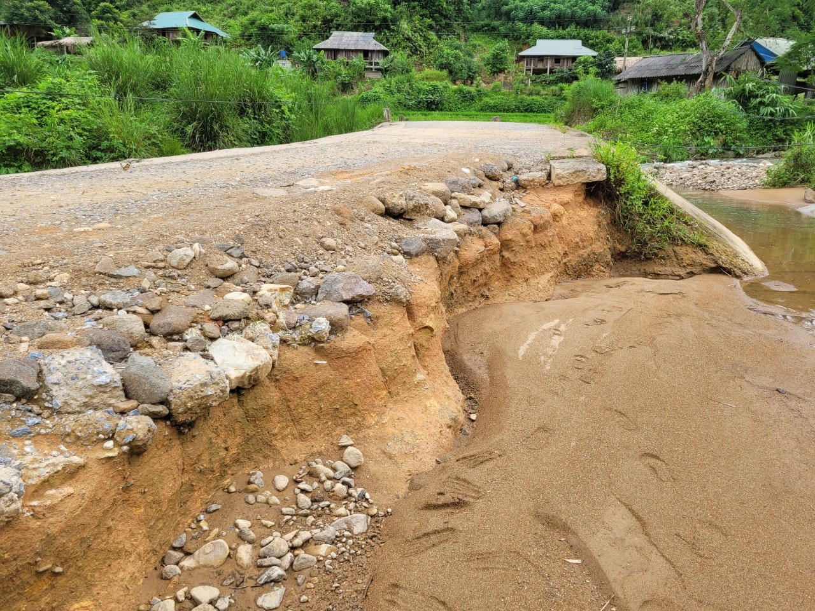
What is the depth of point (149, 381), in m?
1.829
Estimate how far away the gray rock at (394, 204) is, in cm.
373.6
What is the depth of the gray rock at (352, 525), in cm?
210.7
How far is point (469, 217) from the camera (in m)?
4.145
